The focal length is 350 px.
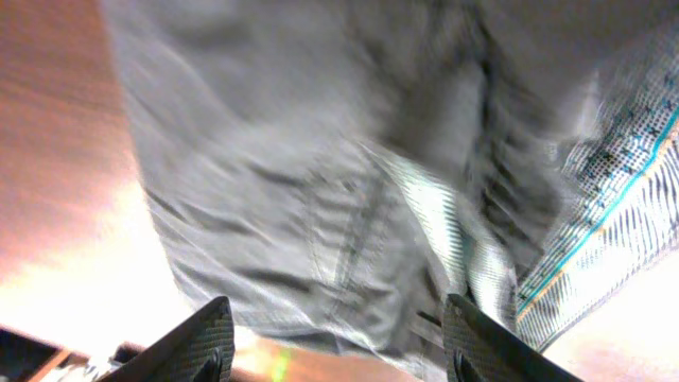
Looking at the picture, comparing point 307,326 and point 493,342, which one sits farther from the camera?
point 307,326

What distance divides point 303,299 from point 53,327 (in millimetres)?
425

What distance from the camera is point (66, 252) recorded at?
0.347 metres

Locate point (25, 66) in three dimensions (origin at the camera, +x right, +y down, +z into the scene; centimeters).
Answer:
(-22.2, -8.8, 24.1)

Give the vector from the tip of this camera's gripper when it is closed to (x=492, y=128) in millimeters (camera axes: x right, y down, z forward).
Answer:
(71, -63, 64)

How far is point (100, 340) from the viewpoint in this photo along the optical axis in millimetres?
429

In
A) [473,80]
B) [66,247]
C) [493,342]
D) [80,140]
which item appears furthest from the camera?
[66,247]

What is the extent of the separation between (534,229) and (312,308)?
0.141 metres

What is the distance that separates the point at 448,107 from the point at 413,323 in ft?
0.436

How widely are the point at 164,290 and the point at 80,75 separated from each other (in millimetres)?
206

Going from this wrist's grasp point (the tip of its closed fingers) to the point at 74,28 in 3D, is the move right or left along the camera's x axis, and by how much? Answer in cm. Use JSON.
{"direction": "left", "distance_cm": 16.8}

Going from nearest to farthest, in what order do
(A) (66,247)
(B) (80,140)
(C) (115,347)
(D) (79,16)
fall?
(D) (79,16), (B) (80,140), (A) (66,247), (C) (115,347)

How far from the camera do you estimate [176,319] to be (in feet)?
1.181

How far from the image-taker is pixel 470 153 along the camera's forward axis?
16.2 centimetres

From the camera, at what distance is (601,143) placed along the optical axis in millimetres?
149

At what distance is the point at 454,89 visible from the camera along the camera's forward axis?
0.153 metres

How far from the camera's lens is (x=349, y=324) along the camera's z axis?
223mm

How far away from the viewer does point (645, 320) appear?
0.222 meters

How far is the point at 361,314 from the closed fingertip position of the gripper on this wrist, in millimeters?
133

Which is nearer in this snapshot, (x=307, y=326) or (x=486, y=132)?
(x=486, y=132)

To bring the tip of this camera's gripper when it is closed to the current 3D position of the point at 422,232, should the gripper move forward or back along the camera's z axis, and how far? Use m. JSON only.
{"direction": "forward", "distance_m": 0.092}

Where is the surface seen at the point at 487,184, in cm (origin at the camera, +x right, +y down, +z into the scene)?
(7.2, -0.4, 17.0)

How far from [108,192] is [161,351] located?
0.905 ft

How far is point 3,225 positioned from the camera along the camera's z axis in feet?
1.149

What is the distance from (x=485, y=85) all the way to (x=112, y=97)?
9.36 inches

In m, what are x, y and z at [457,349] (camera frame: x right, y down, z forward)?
(0.028, 0.038, 0.083)

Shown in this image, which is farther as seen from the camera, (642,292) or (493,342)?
(642,292)
